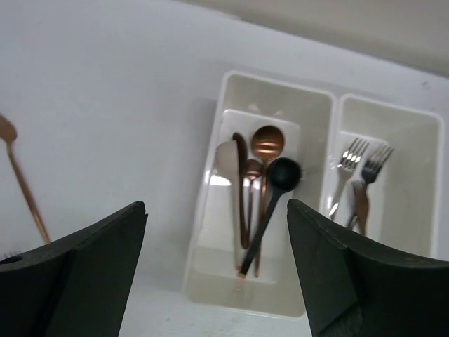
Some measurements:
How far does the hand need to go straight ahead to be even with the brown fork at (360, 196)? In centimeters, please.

14.8 cm.

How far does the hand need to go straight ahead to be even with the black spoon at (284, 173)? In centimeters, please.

15.9 cm.

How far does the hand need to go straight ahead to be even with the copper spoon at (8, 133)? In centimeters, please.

20.0 cm.

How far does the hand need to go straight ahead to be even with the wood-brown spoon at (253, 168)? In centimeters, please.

17.4 cm.

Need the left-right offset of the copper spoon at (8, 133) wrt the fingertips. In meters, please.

0.291 m left.

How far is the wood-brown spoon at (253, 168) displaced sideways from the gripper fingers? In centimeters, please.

4.5 cm right.

